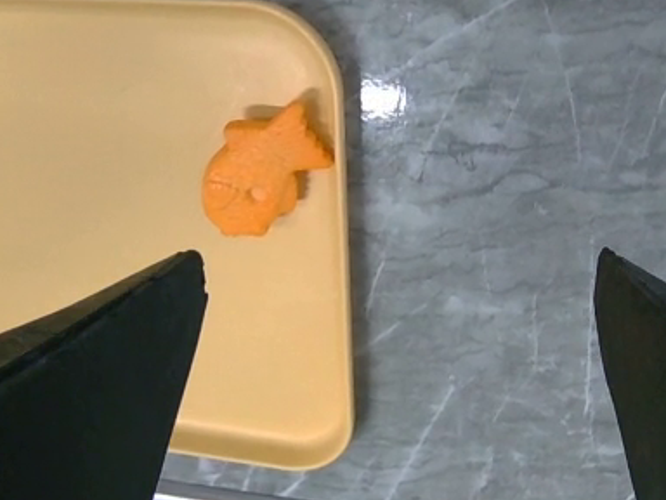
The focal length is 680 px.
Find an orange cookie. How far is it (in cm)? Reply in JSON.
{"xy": [250, 184], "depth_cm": 26.1}
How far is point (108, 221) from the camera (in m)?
0.299
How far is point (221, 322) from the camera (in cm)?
31.2
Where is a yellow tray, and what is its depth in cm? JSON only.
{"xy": [37, 129], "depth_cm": 28.6}
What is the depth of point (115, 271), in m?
0.310
